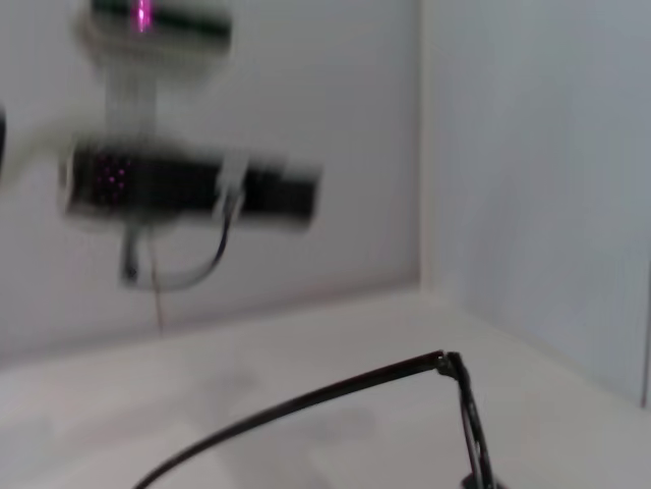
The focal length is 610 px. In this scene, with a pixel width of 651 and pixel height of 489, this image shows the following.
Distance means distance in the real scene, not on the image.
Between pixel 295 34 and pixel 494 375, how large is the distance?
0.475 meters

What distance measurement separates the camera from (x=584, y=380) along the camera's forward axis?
26.89 inches

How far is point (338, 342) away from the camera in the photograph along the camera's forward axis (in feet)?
2.537

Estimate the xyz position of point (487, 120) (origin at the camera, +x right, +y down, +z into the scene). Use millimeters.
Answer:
(194, -156, 773)

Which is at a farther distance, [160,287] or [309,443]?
[160,287]

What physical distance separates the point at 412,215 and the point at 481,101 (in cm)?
21.7

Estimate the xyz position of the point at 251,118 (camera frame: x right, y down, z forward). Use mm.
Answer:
(-102, -161, 779)

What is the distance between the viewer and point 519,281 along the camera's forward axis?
0.767m

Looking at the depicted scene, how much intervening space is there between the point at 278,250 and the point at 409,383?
282mm

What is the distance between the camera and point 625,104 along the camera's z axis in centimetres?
60.0

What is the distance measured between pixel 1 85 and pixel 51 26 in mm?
81

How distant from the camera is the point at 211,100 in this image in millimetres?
750

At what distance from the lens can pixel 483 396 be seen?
2.123 ft

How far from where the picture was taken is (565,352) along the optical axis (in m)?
0.706

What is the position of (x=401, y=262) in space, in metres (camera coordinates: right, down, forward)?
(0.106, 0.025, 0.949)

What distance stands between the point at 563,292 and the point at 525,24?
30.3 centimetres

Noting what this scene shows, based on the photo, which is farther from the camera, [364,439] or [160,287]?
[160,287]

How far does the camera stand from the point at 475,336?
78.5cm

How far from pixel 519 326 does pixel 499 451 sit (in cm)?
24.0

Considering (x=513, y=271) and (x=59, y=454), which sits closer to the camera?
(x=59, y=454)

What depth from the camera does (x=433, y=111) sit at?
86.4cm
